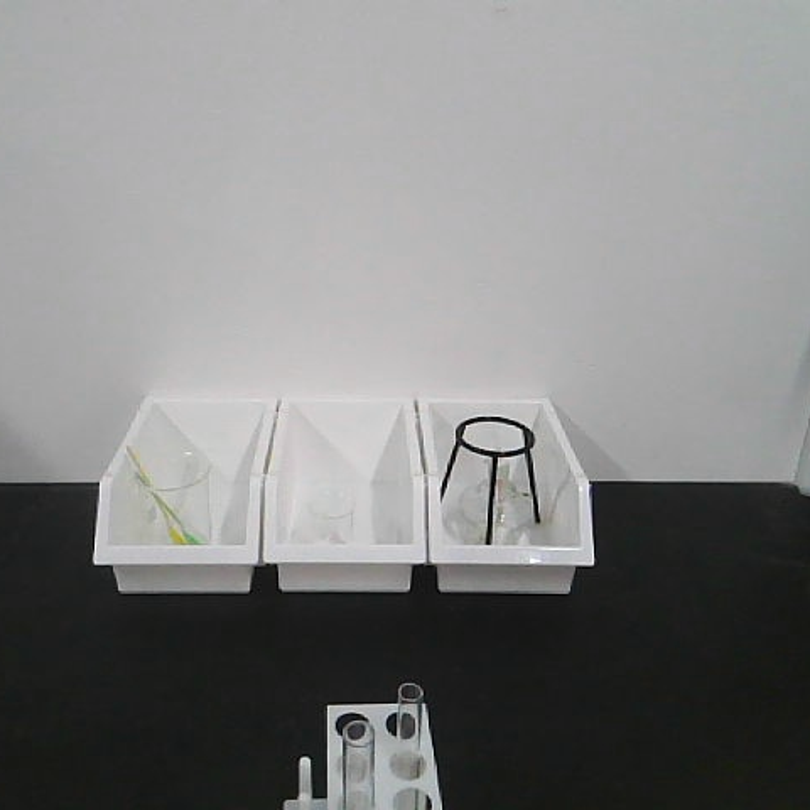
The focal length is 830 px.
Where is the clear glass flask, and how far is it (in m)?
(513, 503), 0.900 m
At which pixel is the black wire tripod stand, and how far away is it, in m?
(520, 451), 0.970 m
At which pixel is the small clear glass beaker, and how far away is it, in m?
(333, 512), 0.931 m
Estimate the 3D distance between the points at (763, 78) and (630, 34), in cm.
14.2
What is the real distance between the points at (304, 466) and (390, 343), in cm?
18.2
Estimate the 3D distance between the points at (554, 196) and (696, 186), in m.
0.15
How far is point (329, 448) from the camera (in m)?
0.98
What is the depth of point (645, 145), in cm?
85.6
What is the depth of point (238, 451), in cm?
98.2
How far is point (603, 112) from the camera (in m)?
0.85
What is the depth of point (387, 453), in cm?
98.4
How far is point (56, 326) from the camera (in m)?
0.94
